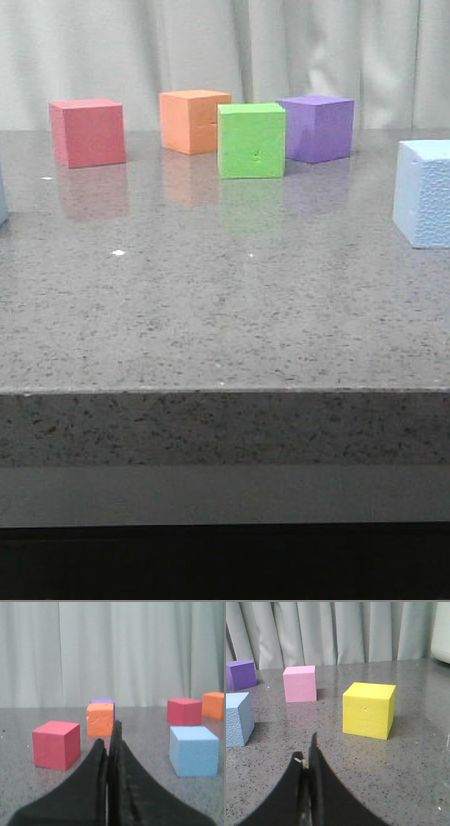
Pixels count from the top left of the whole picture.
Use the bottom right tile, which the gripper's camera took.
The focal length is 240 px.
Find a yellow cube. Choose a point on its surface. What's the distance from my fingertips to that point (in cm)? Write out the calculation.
Where the fingertips would meet: at (309, 768), depth: about 11.7 cm
Yellow cube: at (369, 710), depth: about 32.3 cm
Forward = object depth - fingertip depth = 32.3 - 11.7 = 20.6 cm
Right of the fingertips: about 8.6 cm
Down from the fingertips: about -2.1 cm
Distance = sqrt(forward^2 + right^2 + down^2) = sqrt(20.6^2 + 8.6^2 + (-2.1)^2) = 22.4 cm
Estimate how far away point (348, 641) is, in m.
0.738
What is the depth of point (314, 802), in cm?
8.2
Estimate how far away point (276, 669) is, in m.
0.769
